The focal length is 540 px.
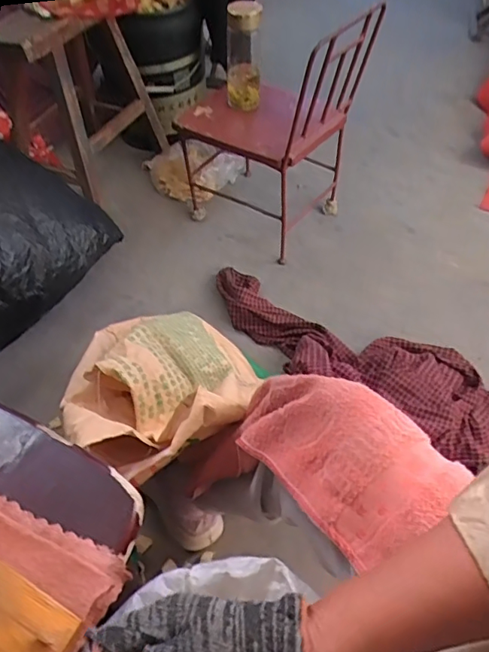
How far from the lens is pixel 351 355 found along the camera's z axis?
1.010m

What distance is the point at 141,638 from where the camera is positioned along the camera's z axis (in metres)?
0.278

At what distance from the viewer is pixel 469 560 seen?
301 millimetres

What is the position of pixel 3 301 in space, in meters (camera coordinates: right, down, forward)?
(-0.448, -0.045, 1.001)

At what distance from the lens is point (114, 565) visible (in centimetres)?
40.3

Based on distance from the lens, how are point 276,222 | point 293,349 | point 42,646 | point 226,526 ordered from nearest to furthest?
point 42,646, point 226,526, point 293,349, point 276,222

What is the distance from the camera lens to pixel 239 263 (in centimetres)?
121.7

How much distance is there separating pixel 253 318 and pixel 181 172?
0.541 m

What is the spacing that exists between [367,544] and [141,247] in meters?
0.962

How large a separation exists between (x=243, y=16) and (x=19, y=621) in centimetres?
107.3

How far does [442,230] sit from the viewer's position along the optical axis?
1.233 m

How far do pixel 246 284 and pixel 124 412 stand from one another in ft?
1.507

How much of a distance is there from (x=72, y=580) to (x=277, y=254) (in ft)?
3.014

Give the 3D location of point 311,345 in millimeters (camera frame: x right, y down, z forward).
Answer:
(125, 36, 994)

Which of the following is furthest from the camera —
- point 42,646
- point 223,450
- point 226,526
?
point 226,526

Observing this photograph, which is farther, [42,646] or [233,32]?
[233,32]

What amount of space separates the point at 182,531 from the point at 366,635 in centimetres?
54.9

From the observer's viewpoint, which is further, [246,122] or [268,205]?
[268,205]

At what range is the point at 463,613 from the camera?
29.6 centimetres

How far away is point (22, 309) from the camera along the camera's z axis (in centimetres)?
104.3

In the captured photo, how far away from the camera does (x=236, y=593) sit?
1.592ft

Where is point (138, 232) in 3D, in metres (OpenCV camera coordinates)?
(-0.254, -0.224, 1.284)

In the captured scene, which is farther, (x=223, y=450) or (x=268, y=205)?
(x=268, y=205)
